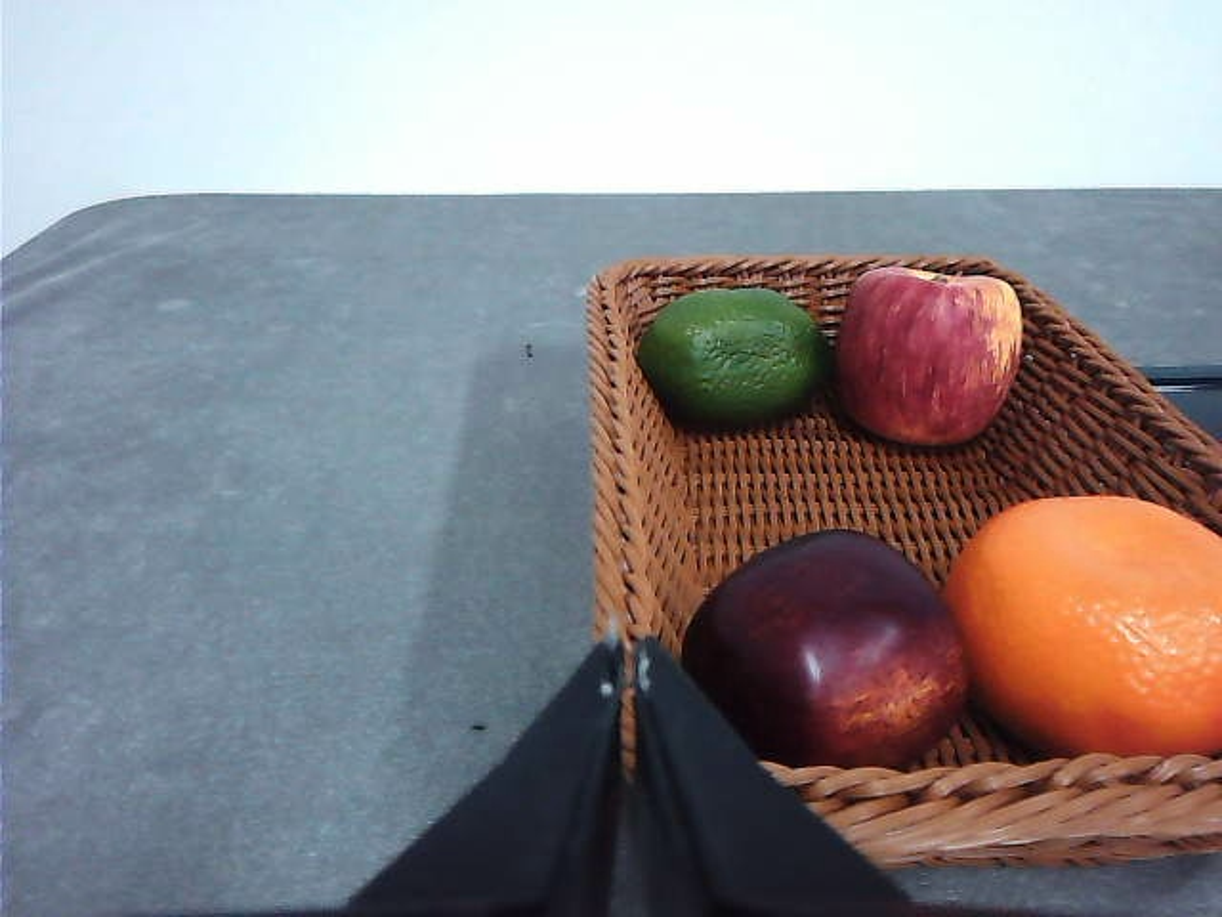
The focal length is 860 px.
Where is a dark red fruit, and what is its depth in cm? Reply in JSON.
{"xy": [825, 648], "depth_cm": 19.8}
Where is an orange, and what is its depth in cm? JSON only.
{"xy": [1093, 623], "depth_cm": 20.6}
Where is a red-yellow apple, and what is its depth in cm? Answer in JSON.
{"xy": [930, 352], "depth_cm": 33.0}
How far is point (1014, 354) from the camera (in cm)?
34.0
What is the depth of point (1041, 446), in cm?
33.8
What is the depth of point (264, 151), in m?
0.681
